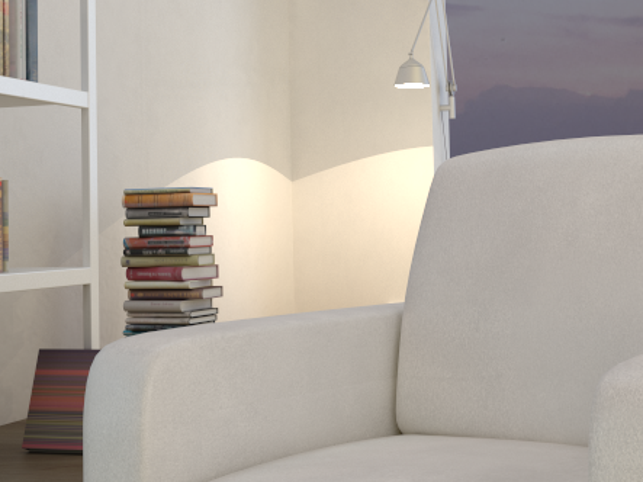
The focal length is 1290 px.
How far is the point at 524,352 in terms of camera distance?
2021mm

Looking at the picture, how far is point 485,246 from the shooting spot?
83.8 inches

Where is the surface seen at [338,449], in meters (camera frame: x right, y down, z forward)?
(0.03, 0.31, 1.97)

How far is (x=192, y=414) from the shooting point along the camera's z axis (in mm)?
1829

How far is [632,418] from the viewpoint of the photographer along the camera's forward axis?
1328 millimetres

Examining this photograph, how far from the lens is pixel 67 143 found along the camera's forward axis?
421 cm

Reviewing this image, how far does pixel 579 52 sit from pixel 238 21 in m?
8.79

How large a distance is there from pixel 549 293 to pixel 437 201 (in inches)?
12.1

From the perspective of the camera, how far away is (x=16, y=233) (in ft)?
12.9

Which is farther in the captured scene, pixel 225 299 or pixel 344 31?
pixel 344 31

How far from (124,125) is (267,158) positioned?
144cm

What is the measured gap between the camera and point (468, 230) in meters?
2.16

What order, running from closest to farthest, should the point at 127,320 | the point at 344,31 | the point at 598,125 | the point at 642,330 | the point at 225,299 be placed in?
the point at 642,330 → the point at 127,320 → the point at 225,299 → the point at 344,31 → the point at 598,125

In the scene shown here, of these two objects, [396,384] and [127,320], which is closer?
[396,384]

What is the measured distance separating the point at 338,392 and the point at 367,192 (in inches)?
161

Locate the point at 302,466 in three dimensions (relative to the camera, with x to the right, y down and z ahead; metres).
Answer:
(-0.03, 0.32, 1.84)

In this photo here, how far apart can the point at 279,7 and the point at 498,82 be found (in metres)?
7.58

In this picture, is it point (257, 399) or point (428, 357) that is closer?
point (257, 399)

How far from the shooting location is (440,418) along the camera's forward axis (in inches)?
83.3

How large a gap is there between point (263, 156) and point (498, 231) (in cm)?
384

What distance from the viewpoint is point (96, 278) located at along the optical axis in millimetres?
3443

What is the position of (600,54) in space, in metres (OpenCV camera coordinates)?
(3.03, -2.03, 13.86)

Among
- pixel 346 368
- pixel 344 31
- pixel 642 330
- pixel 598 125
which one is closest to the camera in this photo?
pixel 642 330
